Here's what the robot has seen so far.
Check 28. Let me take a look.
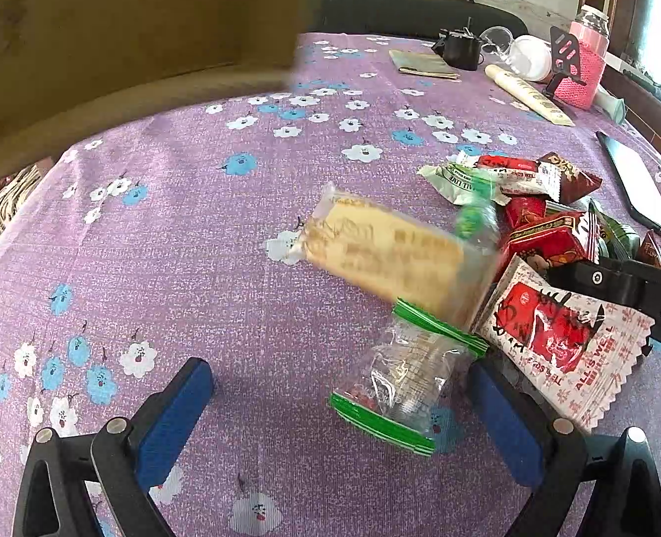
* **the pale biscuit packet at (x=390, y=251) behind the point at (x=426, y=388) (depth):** 3 centimeters
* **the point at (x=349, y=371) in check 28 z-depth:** 11 centimeters
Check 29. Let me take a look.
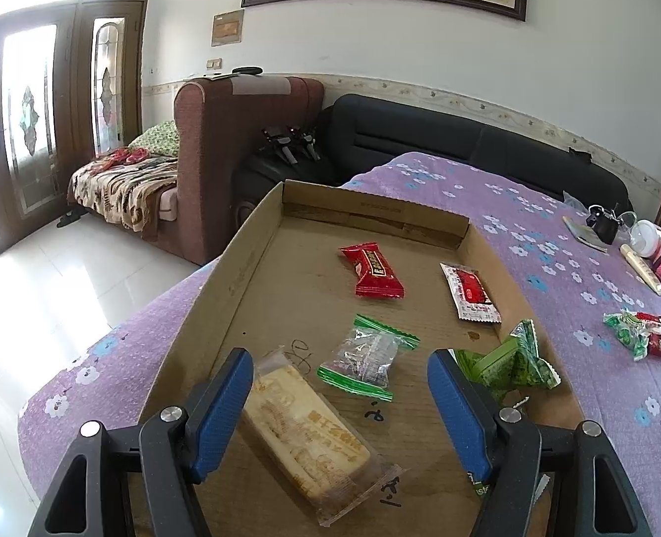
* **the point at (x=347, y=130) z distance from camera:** 154 centimeters
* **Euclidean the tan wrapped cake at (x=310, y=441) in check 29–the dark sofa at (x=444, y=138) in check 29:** 158 centimeters
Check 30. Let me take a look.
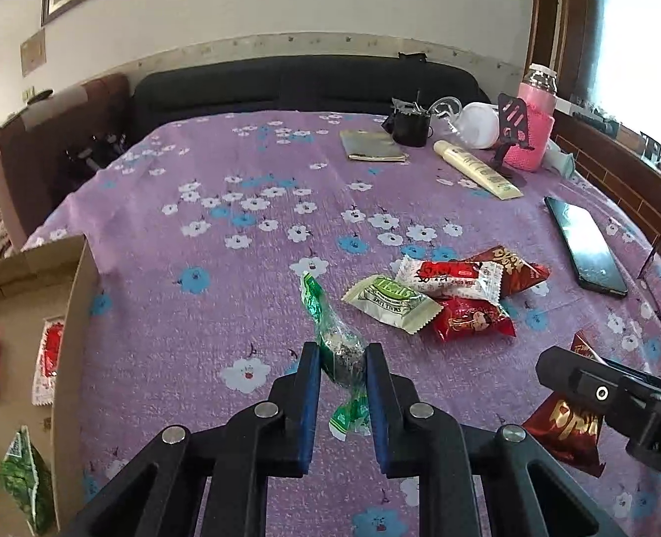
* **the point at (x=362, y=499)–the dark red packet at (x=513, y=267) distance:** 18 centimeters
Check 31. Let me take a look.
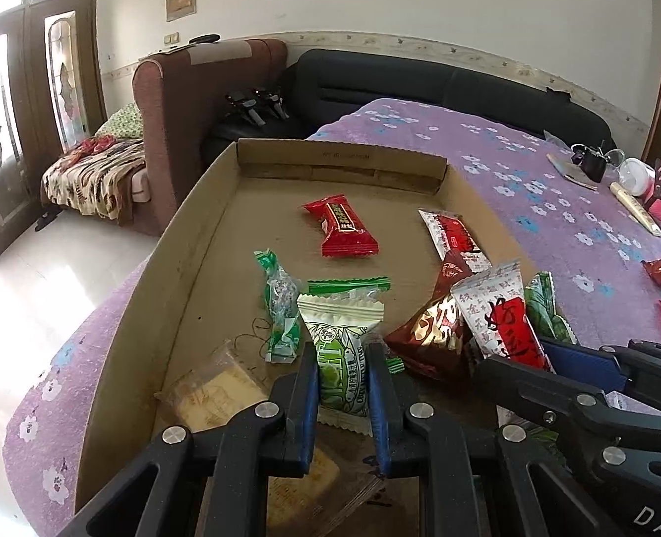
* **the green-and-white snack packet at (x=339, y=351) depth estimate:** 10 centimeters
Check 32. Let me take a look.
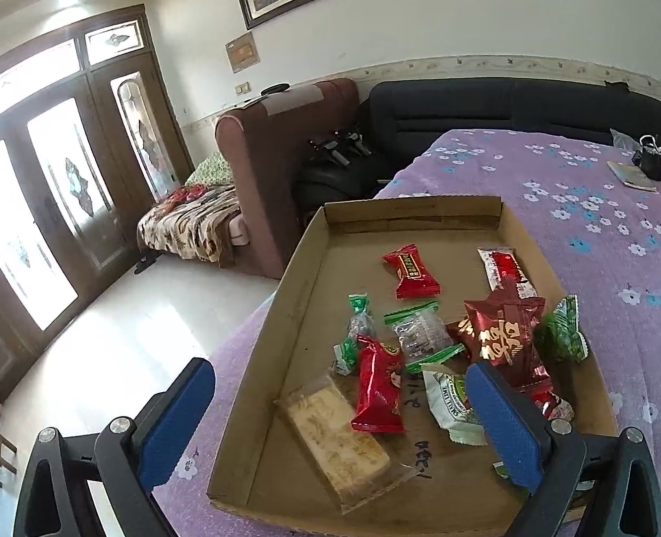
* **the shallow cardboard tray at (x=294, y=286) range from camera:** 25 centimeters
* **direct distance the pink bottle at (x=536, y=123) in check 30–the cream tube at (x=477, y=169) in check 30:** 16 centimeters
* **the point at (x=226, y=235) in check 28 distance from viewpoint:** 16 centimeters
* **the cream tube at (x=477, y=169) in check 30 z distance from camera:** 35 centimeters
